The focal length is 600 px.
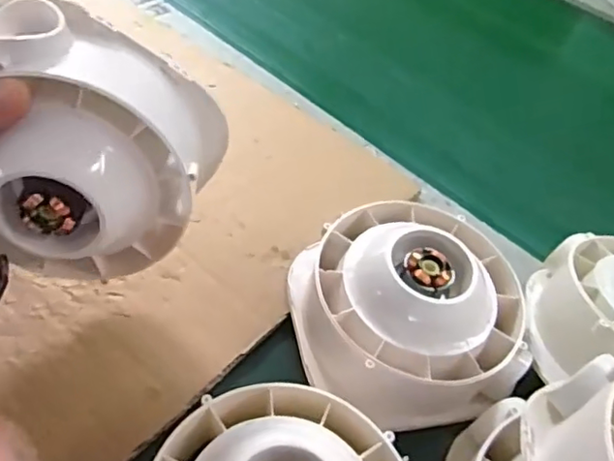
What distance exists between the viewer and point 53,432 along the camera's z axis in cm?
32.7

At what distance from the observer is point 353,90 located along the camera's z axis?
1.972 feet

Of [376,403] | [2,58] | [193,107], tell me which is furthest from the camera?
[376,403]

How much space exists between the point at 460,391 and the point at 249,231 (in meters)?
0.181

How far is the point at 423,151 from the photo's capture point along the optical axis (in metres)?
0.566

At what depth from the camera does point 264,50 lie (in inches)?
24.25

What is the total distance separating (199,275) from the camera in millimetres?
408

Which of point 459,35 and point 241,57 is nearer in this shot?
point 241,57

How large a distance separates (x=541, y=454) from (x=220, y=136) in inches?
8.83

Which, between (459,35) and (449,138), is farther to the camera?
(459,35)

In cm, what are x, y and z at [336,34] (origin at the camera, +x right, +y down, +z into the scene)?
(3.2, -21.6, 65.2)

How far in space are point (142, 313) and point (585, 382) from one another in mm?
255

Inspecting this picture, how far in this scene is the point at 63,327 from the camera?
369 millimetres

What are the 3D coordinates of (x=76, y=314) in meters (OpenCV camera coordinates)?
(-0.148, 0.053, 0.376)

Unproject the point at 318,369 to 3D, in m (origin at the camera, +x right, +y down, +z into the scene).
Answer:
(0.006, 0.085, 0.370)

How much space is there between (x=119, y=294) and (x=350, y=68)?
0.355m

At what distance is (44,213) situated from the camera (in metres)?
0.278

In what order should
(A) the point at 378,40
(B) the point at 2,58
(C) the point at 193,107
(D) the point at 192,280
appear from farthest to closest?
(A) the point at 378,40
(D) the point at 192,280
(C) the point at 193,107
(B) the point at 2,58

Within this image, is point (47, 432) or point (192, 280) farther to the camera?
point (192, 280)

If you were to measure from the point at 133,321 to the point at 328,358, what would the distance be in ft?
0.415

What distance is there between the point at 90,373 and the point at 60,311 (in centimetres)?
5.0

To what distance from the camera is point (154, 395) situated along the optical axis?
34.8 cm

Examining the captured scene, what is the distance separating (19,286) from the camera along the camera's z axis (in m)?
0.384
